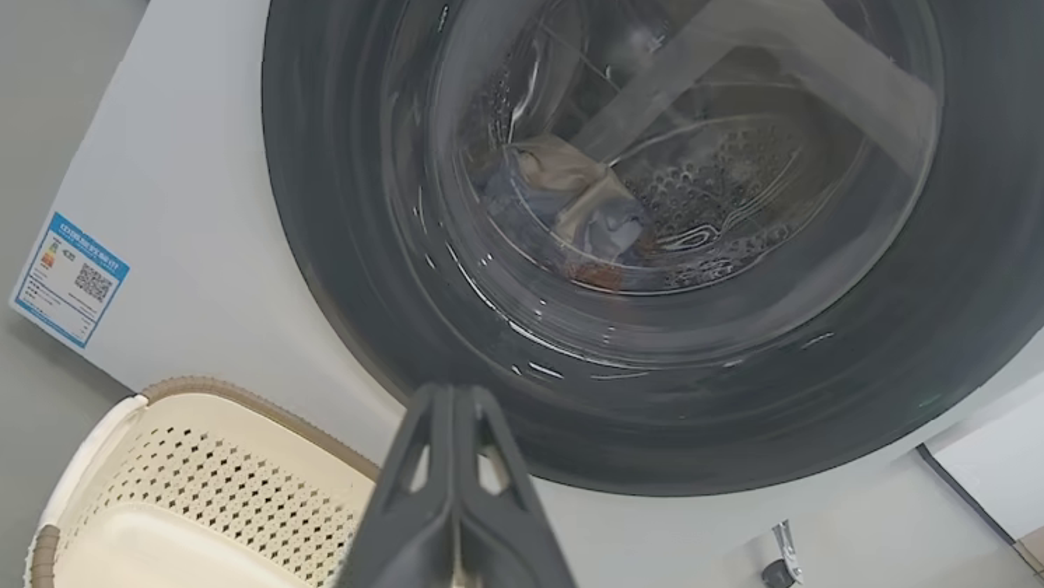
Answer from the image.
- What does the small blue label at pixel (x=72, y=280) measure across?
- 6.3 cm
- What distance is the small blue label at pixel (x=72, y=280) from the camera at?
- 48.7 cm
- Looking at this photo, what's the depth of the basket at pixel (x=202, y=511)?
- 50.2 cm
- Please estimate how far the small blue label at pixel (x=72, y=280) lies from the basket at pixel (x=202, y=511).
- 19.3 cm
